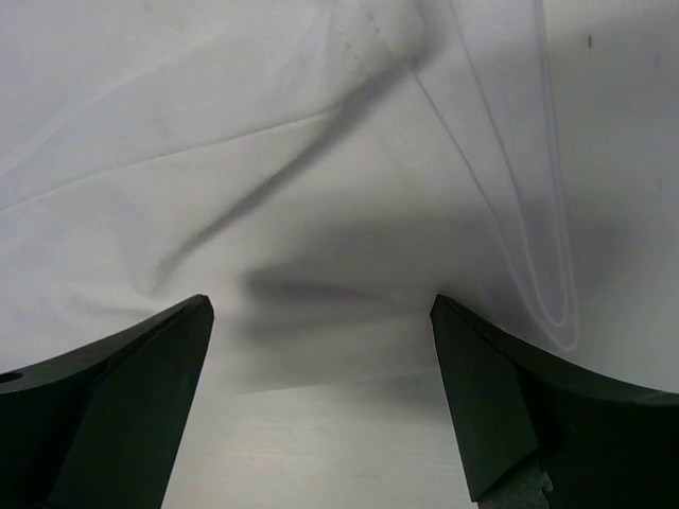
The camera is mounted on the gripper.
### Given the spot at pixel (348, 115) and the spot at pixel (247, 395), return the one farther from the camera.
the spot at pixel (247, 395)

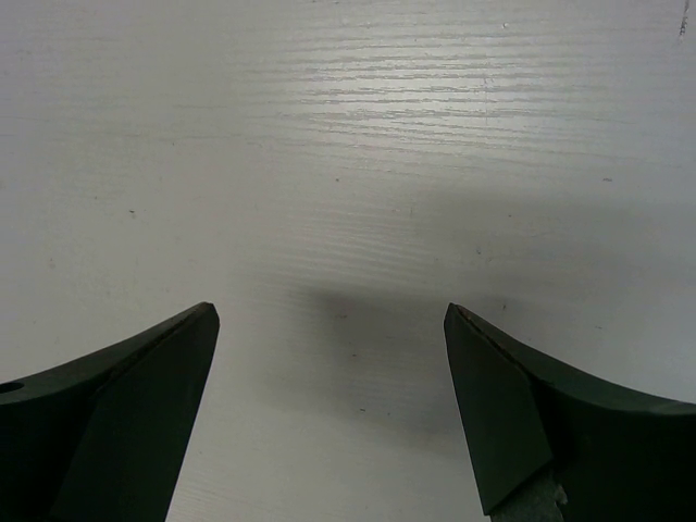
### Given the spot at pixel (393, 498) and the spot at pixel (488, 258), return the one farther from the camera.
the spot at pixel (393, 498)

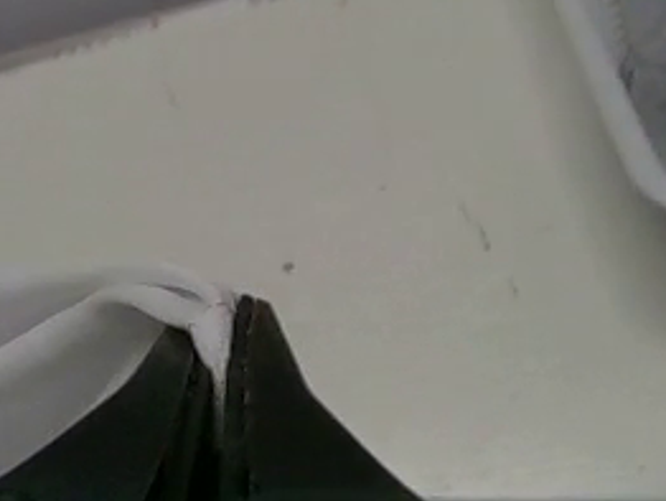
### Given the spot at pixel (217, 87) and the spot at pixel (596, 192), return the one farther from the camera.
the spot at pixel (217, 87)

